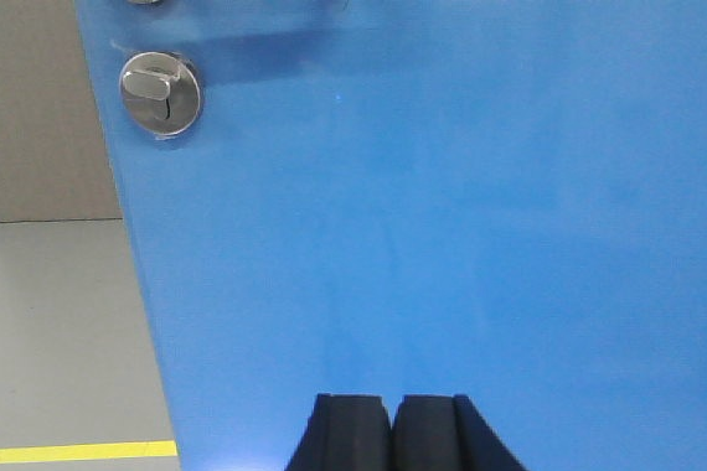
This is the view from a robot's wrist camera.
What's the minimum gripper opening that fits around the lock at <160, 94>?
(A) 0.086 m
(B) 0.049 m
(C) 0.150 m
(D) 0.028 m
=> B
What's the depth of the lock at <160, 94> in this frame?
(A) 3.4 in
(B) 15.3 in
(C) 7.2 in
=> B
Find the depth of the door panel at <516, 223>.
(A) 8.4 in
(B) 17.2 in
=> B
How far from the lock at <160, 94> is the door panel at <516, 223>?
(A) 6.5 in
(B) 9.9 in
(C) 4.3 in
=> B
